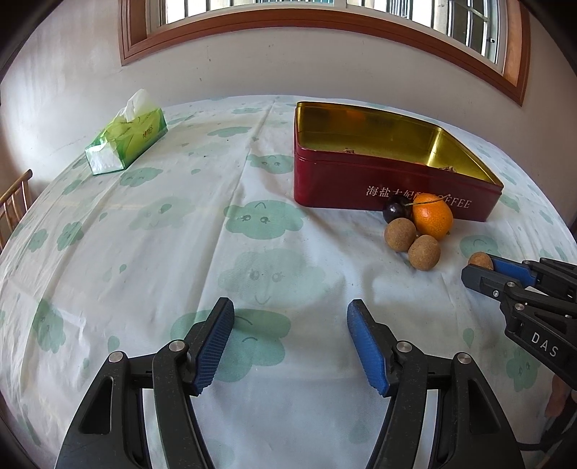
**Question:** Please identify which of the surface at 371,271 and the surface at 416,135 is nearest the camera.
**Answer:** Closer: the surface at 371,271

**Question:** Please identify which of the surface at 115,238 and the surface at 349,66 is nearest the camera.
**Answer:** Closer: the surface at 115,238

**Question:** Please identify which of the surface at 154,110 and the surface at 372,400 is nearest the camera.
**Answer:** Closer: the surface at 372,400

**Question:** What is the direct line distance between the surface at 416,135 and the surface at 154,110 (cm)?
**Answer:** Around 44.4 centimetres, point to point.

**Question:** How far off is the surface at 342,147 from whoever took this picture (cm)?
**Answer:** It's 26.9 centimetres away.

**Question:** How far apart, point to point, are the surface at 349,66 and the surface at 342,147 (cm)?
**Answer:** Estimated: 46.4 centimetres.

